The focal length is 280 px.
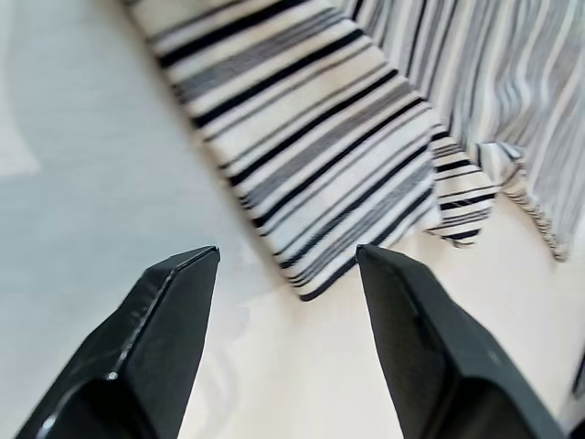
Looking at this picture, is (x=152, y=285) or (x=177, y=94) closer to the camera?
(x=152, y=285)

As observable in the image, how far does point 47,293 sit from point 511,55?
252 millimetres

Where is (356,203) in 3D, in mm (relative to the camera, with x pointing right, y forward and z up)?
(29, 125, 14)

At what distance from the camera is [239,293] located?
114 mm

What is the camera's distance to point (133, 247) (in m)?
0.092

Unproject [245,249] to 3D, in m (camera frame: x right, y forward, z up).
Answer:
(-0.019, 0.112, -0.006)

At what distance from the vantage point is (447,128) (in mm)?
149

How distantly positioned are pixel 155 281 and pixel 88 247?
3.5 centimetres

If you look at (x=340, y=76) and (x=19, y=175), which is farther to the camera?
(x=340, y=76)

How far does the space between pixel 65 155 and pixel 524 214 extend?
28.2 centimetres

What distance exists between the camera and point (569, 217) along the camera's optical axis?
10.73 inches

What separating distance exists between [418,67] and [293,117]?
79mm

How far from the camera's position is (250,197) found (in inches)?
4.17

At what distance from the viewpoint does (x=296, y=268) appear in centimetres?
12.0

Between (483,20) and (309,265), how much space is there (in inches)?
6.41

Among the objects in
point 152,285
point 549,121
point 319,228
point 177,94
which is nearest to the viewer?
point 152,285

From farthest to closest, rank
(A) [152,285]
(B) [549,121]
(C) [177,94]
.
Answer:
(B) [549,121] → (C) [177,94] → (A) [152,285]

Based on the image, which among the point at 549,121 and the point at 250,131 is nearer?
the point at 250,131

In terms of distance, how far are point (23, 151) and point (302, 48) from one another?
9.4 centimetres

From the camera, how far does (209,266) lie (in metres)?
0.094

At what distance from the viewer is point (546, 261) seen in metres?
0.267

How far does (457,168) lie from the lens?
14.1cm

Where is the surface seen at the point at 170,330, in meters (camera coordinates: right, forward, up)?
(-0.029, 0.066, -0.023)
